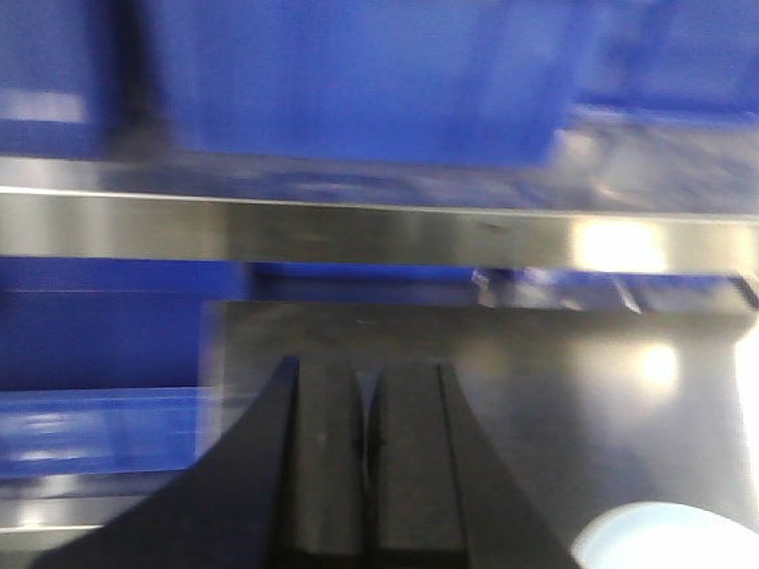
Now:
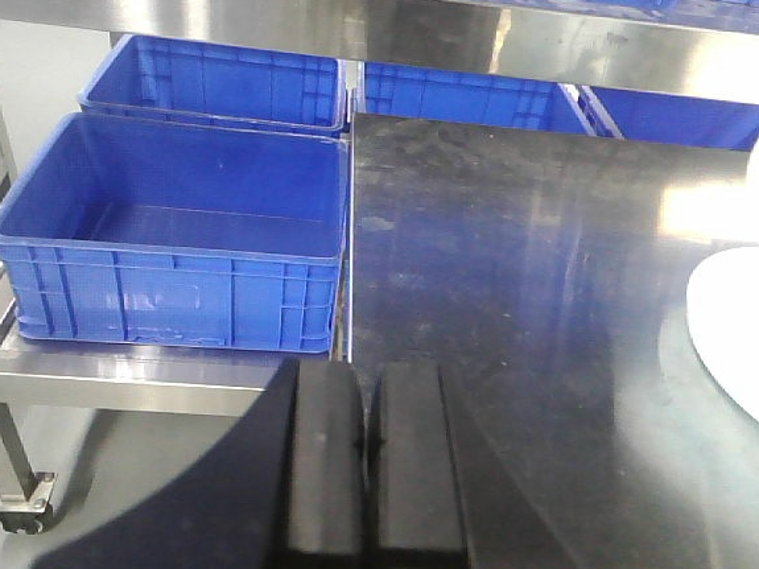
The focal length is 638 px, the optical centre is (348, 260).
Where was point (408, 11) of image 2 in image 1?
[260, 225]
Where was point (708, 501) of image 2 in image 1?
out of view
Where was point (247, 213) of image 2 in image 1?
[140, 288]
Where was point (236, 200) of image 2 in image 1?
[126, 277]
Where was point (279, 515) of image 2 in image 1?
on the gripper
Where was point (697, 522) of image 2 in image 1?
out of view
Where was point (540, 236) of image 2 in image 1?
hidden
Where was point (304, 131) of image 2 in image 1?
hidden
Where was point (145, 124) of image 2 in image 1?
hidden
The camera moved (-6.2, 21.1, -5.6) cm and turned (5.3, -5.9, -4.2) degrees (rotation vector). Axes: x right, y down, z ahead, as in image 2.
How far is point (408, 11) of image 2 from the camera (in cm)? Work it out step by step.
In image 1: (260, 225)
Lens distortion: small
Without the rotation = (260, 225) rotated by (-5.3, 5.9, 4.2) degrees = (327, 280)
Shift in y = 280 - 11 = 269 px
Pixels from centre = 280 - 260 = 20 px
Depth = (focal length × move down - pixels from centre × move ahead) / shift = (638 × 21.1 - 20 × (-5.6)) / 269 = (13461.8 - (-112)) / 269 = 13573.8 / 269 = 50.5 cm
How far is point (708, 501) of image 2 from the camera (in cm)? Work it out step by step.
In image 1: out of view, so can't triangulate
Depth by eye ≈ 28.7 cm
